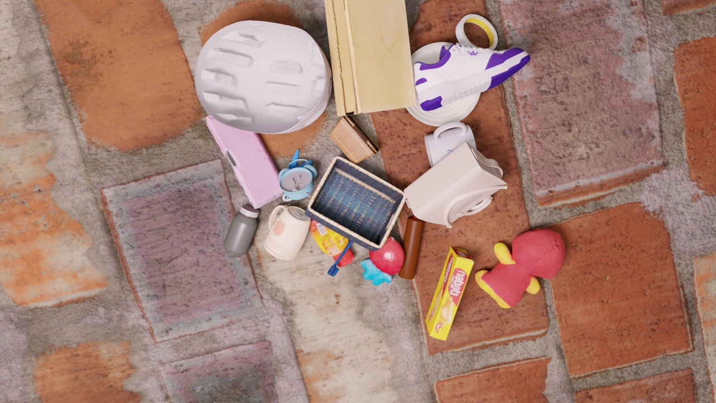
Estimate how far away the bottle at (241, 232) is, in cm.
119.6
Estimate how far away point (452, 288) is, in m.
1.18
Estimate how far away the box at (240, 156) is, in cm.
114.7
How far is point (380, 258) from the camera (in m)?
1.17
